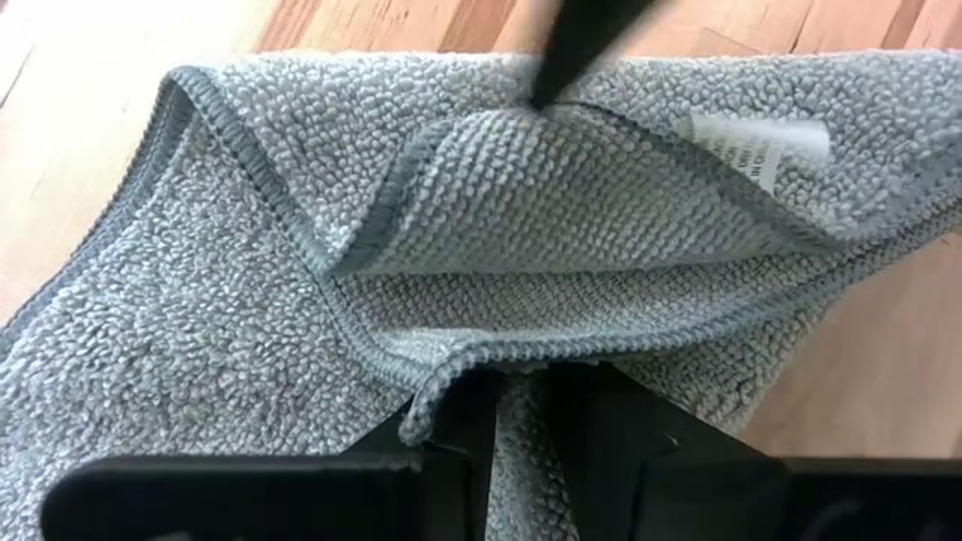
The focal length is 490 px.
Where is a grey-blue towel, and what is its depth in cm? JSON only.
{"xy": [226, 301], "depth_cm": 10.4}
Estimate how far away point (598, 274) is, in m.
0.105
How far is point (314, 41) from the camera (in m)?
0.107
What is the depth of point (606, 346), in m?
0.095
